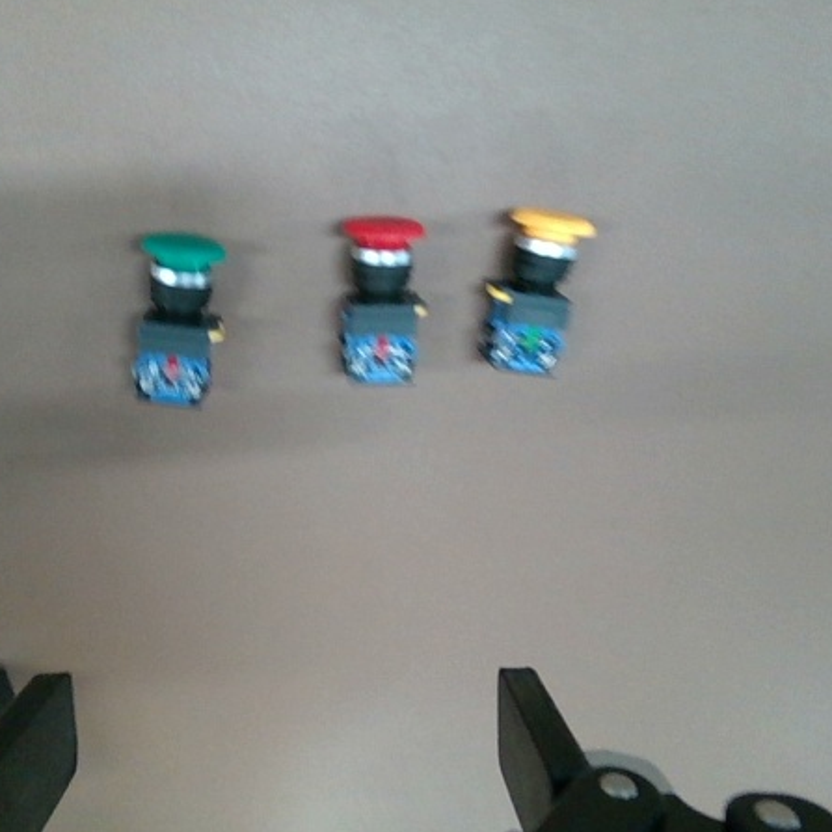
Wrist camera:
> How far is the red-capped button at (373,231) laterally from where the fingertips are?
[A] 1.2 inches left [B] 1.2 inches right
[B]
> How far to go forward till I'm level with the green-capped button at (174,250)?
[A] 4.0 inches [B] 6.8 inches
[B]
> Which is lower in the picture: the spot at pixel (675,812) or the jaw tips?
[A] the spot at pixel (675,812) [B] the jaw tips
[A]
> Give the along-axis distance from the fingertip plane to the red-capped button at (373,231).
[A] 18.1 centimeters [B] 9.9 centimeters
[A]
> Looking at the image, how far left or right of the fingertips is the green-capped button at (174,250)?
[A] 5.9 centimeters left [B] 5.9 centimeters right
[A]
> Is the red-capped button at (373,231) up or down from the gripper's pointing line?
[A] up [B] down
[A]
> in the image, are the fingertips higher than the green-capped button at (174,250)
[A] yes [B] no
[B]
